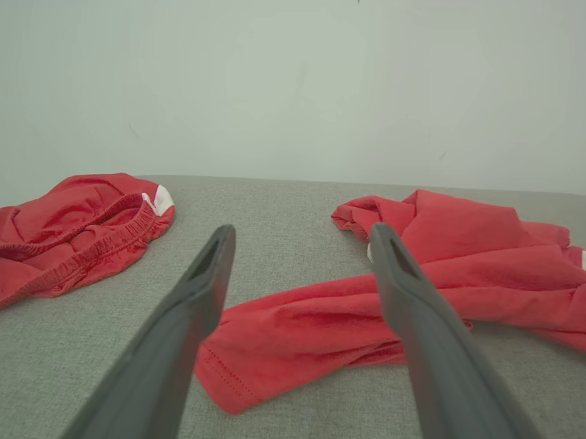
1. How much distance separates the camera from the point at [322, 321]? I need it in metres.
0.20 metres
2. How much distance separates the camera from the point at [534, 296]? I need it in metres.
0.22 metres
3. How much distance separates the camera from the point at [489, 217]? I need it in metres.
0.26 metres
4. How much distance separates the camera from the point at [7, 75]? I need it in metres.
0.64 metres
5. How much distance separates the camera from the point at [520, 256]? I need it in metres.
0.24 metres
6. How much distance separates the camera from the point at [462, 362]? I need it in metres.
0.07 metres
